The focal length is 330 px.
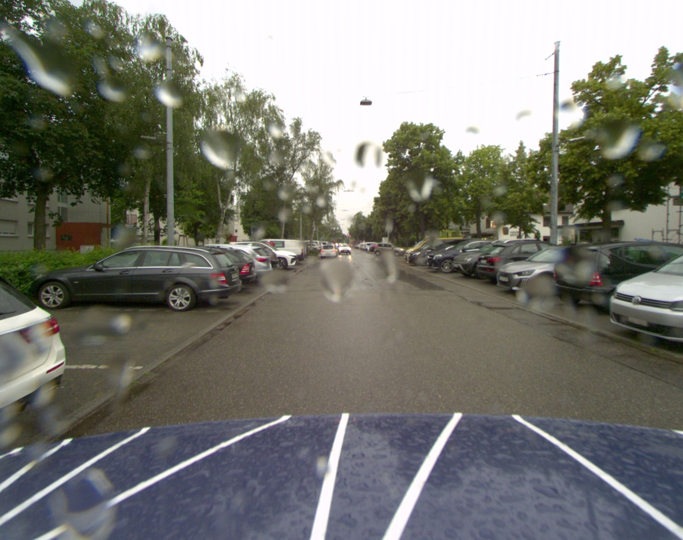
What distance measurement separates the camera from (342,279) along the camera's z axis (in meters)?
15.3

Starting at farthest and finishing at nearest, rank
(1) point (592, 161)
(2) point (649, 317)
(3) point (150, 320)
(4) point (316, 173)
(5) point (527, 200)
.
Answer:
(4) point (316, 173) > (5) point (527, 200) > (1) point (592, 161) > (3) point (150, 320) > (2) point (649, 317)

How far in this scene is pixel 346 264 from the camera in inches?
951

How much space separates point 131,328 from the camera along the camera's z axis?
665 centimetres

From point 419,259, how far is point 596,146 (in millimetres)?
11649

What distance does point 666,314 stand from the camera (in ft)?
16.0

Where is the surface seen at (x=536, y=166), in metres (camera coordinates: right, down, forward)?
(11.78, -6.27, 19.49)

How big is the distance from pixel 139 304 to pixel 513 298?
1006 centimetres

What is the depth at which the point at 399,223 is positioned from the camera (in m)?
55.7

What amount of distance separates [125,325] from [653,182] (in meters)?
23.4

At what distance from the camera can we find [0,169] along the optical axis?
771 inches

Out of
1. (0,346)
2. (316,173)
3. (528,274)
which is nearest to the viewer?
(0,346)

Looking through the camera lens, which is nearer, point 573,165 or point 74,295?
point 74,295

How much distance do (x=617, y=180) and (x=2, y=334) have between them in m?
23.8

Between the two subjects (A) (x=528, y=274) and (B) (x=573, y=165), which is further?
(B) (x=573, y=165)

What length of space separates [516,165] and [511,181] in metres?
2.09

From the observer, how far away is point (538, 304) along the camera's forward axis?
915 cm

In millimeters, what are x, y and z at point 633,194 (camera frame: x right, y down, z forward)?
(17491, -4542, 19356)

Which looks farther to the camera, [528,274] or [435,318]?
[528,274]

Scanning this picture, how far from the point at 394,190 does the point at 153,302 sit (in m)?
27.1

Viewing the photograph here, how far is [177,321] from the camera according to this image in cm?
731

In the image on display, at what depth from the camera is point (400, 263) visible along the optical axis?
26527 millimetres

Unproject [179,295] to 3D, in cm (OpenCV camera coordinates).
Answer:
(-359, 56, 750)
